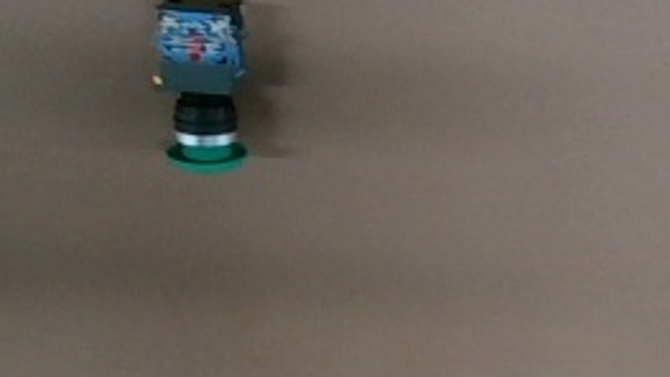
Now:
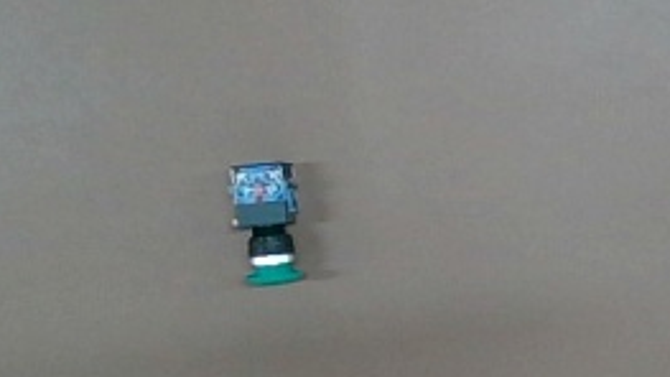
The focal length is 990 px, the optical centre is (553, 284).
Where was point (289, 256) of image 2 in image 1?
[228, 134]
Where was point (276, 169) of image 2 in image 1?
[220, 17]
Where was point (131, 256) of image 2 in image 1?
[5, 86]
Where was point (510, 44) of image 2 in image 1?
out of view
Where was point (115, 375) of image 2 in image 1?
out of view
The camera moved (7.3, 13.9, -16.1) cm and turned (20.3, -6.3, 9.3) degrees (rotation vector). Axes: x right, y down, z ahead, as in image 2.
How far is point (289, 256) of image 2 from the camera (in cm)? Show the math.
In image 1: (228, 134)
Lens distortion: small
With the camera's turn undone = (228, 134) rotated by (-20.3, 6.3, -9.3) degrees = (350, 532)
Parallax in y = 532 − 256 = 276 px
Pixels from centre = 532 − 284 = 248 px
Depth = (focal length × move down − pixels from centre × move ahead) / parallax = (990 × 13.9 − 248 × (-16.1)) / 276 = (13761 − (-3992.8)) / 276 = 17753.8 / 276 = 64.3 cm
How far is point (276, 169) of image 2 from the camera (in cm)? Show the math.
In image 1: (220, 17)
Lens distortion: small
With the camera's turn undone = (220, 17) rotated by (-20.3, 6.3, -9.3) degrees = (335, 421)
Parallax in y = 421 − 169 = 252 px
Pixels from centre = 421 − 284 = 137 px
Depth = (focal length × move down − pixels from centre × move ahead) / parallax = (990 × 13.9 − 137 × (-16.1)) / 252 = (13761 − (-2205.7)) / 252 = 15966.7 / 252 = 63.4 cm
